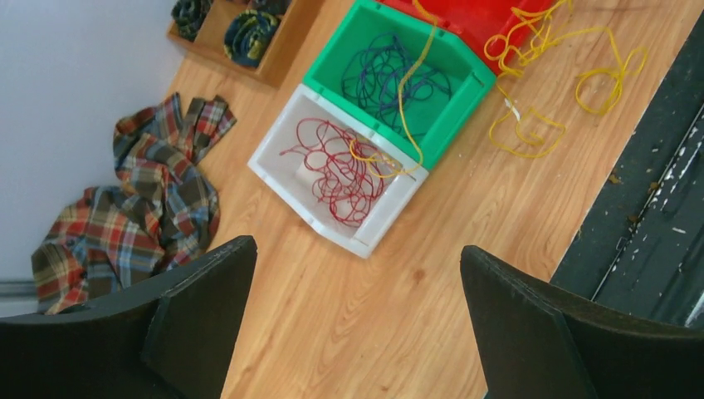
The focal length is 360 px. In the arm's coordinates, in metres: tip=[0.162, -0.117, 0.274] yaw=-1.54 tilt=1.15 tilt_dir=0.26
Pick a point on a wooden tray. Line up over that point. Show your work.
Wooden tray: at (270, 72)
Where the gripper would land: (472, 271)
Offset right in the picture: about -0.262 m
Offset up in the picture: about 0.282 m
Picture right, in the arm's axes = (cos(yaw), sin(yaw)) = (cos(-1.54), sin(-1.54)) = (0.031, -1.000)
Picture up, in the arm's axes = (-sin(yaw), cos(yaw)) = (1.000, 0.031)
Move = offset right * picture right + offset up * picture up = -0.262 * (0.031, -1.000) + 0.282 * (1.000, 0.031) = (0.274, 0.271) m
New position = tip + move = (0.162, -0.117) + (0.274, 0.271) = (0.436, 0.154) m
Distance to move = sqrt(0.274^2 + 0.271^2) = 0.385 m
Lined up before the move (within 0.02 m)? 0.385 >= 0.02, so no
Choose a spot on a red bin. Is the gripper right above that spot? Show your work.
Red bin: at (475, 18)
Where the gripper would land: (472, 271)
Offset right in the picture: about 0.021 m
Offset up in the picture: about 0.296 m
Picture right, in the arm's axes = (cos(yaw), sin(yaw)) = (cos(-1.54), sin(-1.54)) = (0.031, -1.000)
Picture up, in the arm's axes = (-sin(yaw), cos(yaw)) = (1.000, 0.031)
Move = offset right * picture right + offset up * picture up = 0.021 * (0.031, -1.000) + 0.296 * (1.000, 0.031) = (0.297, -0.012) m
New position = tip + move = (0.162, -0.117) + (0.297, -0.012) = (0.459, -0.129) m
Distance to move = sqrt(0.297^2 + (-0.012)^2) = 0.297 m
Lined up (within 0.02 m)? 0.297 >= 0.02, so no
